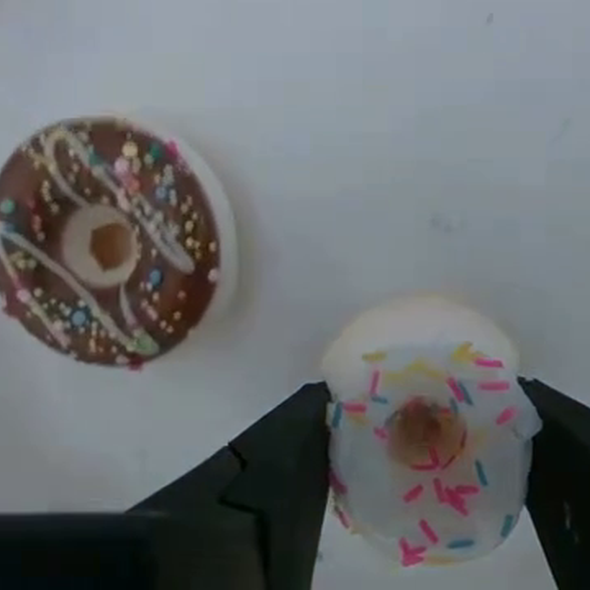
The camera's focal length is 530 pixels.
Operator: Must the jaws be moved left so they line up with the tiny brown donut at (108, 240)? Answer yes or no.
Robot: yes
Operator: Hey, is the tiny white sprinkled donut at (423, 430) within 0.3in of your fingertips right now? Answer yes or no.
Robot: no
